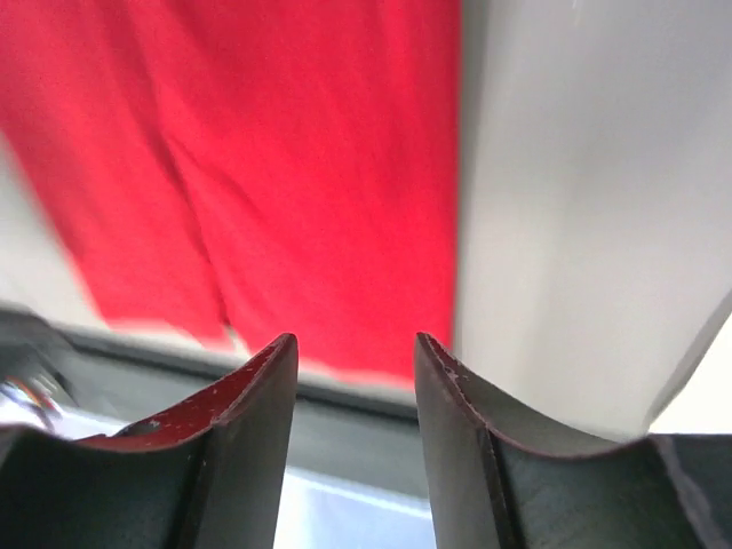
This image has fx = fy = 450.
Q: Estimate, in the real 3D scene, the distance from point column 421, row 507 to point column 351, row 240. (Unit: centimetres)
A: Roughly 29.2 centimeters.
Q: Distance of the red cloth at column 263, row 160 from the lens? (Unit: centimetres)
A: About 20.0 centimeters from the camera.
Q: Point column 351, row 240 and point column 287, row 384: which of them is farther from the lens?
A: I think point column 351, row 240.
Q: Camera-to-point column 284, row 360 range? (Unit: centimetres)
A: 11.7 centimeters, roughly.
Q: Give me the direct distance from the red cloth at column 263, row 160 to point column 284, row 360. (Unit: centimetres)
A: 11.4 centimeters
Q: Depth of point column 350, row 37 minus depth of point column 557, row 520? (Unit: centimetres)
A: 11.0 centimeters.
